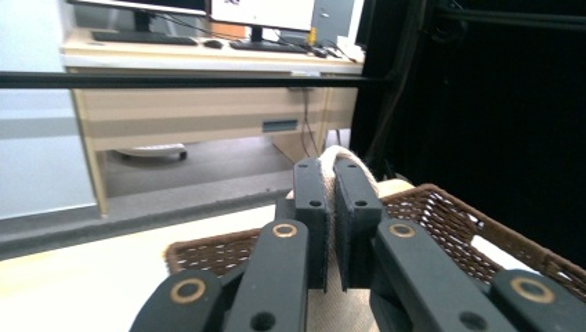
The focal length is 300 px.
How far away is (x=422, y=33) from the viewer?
1.412 m

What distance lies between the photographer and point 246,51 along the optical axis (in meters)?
1.536

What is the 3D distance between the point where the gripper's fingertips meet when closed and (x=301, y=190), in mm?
25

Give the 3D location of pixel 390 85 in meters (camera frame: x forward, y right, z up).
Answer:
(1.544, 0.500, 0.418)

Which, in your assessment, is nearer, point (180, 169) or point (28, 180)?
point (28, 180)

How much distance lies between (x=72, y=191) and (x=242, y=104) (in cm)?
85.8

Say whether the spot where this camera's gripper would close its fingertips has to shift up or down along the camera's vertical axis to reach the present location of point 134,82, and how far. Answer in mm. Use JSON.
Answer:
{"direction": "up", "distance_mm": 276}

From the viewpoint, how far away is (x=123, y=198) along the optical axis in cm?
155.6

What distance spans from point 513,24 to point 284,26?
1.125 meters

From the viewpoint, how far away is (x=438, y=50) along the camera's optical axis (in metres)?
1.417

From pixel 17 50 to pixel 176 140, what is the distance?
634mm

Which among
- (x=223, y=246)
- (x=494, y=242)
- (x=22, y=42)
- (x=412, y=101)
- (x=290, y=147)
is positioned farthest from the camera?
(x=290, y=147)

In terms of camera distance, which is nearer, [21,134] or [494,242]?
[494,242]

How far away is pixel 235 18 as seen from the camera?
63.29 inches

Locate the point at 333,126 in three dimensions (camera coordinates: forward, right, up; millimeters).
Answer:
(1878, 252, 248)

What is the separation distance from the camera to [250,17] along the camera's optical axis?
64.55 inches

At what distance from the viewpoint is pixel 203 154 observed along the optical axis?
6.886ft

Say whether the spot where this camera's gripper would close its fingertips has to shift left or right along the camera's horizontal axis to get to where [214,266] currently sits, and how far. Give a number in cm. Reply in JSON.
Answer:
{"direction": "left", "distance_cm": 9.1}

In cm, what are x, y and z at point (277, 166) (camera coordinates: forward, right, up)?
(205.7, -11.2, -0.3)

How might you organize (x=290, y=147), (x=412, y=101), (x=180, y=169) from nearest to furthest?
1. (x=412, y=101)
2. (x=180, y=169)
3. (x=290, y=147)

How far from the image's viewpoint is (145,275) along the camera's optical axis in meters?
0.398

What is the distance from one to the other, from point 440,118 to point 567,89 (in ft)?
1.634

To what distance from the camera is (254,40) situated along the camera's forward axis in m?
1.809

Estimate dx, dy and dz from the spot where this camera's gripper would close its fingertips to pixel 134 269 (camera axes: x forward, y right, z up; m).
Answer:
(0.295, -0.227, -0.133)

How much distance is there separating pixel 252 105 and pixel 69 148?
816 millimetres

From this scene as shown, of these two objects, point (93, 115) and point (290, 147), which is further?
point (290, 147)

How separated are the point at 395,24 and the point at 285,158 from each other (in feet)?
3.673
